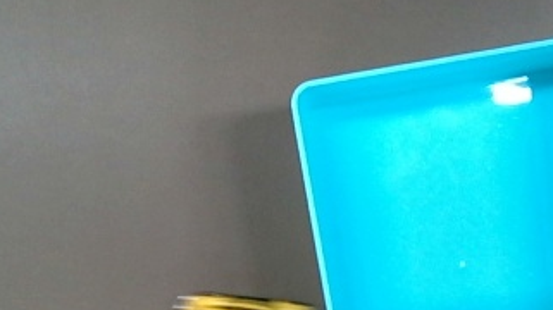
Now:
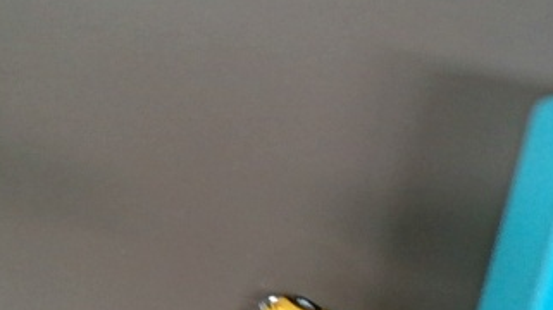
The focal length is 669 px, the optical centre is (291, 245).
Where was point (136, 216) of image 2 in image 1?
[77, 275]
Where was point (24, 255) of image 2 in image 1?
out of view
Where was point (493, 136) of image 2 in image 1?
[282, 141]
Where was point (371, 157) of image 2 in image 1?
[212, 181]
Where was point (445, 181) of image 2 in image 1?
[264, 180]
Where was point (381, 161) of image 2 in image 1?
[219, 181]
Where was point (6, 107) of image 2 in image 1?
out of view
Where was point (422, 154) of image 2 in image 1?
[243, 167]
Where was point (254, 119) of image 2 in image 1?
[130, 184]
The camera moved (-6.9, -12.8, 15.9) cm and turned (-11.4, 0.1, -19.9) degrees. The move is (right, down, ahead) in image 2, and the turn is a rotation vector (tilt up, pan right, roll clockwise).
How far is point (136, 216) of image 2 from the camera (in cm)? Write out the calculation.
In image 1: (77, 275)
Lens distortion: small
With the camera's turn undone = (77, 275) rotated by (11.4, -0.1, 19.9) degrees = (97, 67)
Disparity in y = 67 - 216 = -149 px
Pixels from centre = 67 - 245 = -178 px
Depth = (focal length × move down - pixels from centre × move ahead) / disparity = (669 × (-12.8) - (-178) × 15.9) / (-149) = (-8563.2 - (-2830.2)) / (-149) = -5733 / (-149) = 38.5 cm
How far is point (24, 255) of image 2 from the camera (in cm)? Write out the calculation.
In image 1: out of view, so can't triangulate
Depth ≈ 39.3 cm
